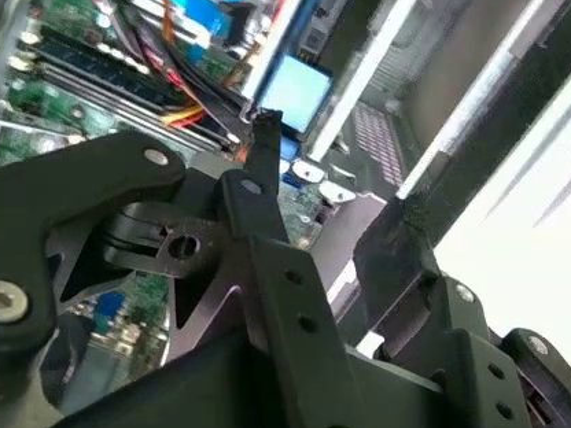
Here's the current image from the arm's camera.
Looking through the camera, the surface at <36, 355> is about 64 millimetres away.
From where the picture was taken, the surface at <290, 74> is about 221 millimetres away.
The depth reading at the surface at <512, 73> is 200 millimetres.
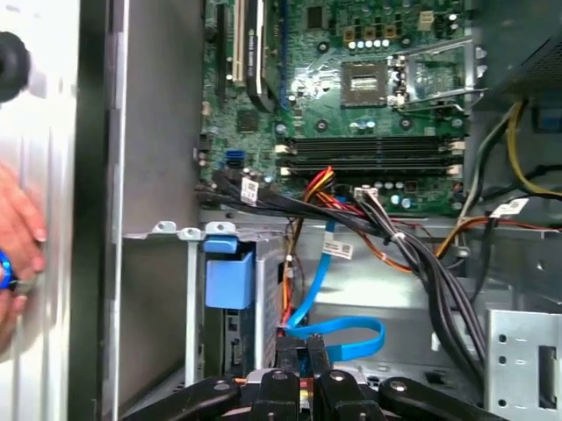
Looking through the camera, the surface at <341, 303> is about 333 millimetres away.
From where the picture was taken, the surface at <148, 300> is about 262 millimetres away.
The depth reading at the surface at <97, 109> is 191 millimetres.
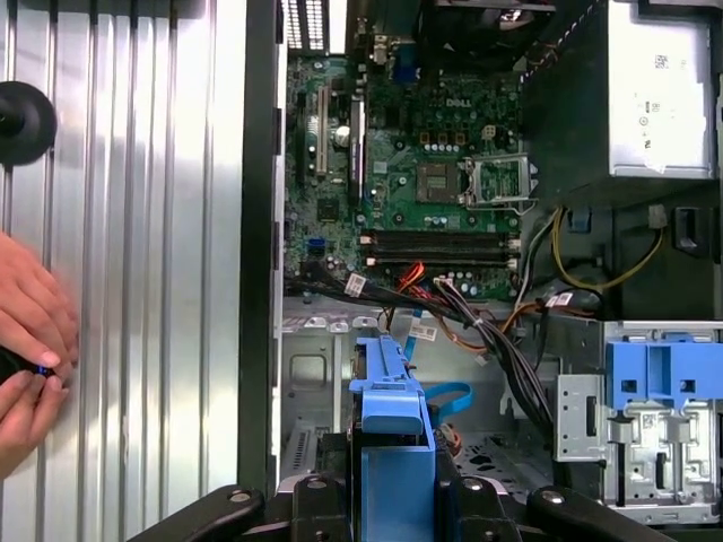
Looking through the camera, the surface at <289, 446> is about 402 millimetres away.
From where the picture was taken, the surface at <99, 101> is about 455 millimetres away.
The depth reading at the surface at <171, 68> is 461 millimetres.
